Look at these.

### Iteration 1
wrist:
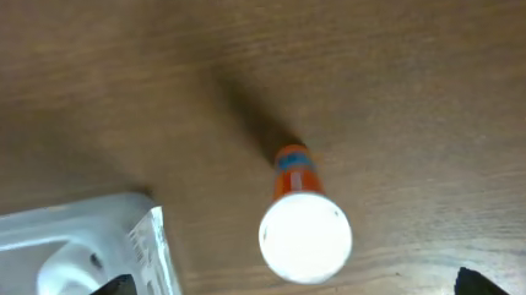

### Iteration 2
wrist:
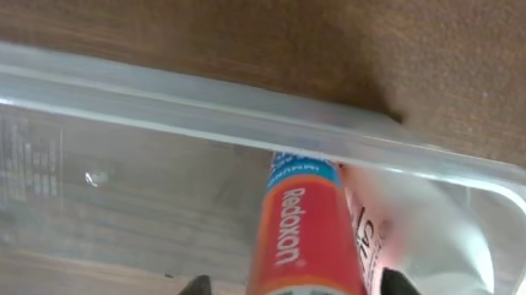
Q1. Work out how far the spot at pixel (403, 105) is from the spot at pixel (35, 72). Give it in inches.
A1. 6.9 inches

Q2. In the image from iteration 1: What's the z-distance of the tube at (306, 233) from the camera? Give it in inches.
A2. 5.7 inches

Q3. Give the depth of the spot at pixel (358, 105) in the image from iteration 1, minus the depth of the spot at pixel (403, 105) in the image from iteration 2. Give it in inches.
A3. 3.2 inches

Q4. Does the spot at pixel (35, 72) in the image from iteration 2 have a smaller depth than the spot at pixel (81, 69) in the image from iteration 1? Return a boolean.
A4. True

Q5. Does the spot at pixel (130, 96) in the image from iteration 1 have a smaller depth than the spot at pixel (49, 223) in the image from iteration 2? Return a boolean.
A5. False

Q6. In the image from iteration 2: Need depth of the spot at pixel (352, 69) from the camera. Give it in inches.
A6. 7.3 inches

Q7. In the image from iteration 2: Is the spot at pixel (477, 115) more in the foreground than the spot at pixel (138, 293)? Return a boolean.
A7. True

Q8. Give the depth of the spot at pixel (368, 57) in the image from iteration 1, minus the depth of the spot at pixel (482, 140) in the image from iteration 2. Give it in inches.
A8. 2.8 inches

